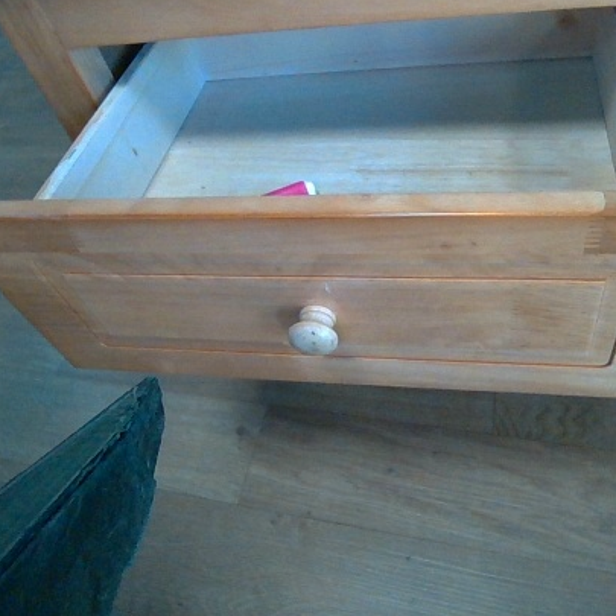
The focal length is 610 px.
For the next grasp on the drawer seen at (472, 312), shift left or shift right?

right

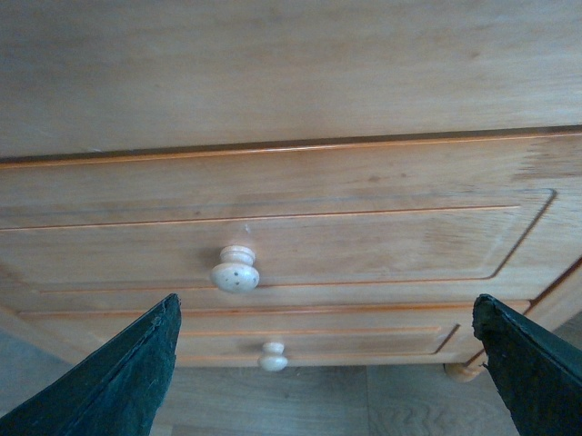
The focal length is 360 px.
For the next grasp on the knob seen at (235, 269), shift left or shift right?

left

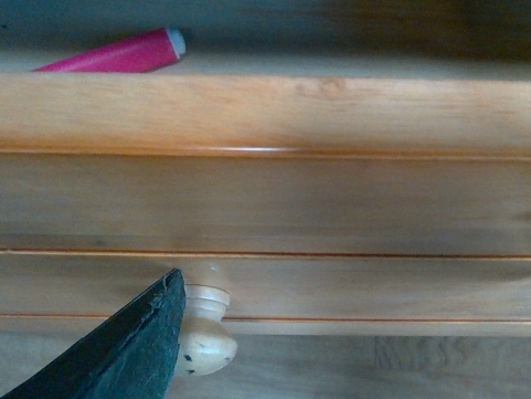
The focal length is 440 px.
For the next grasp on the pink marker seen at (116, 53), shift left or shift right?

left

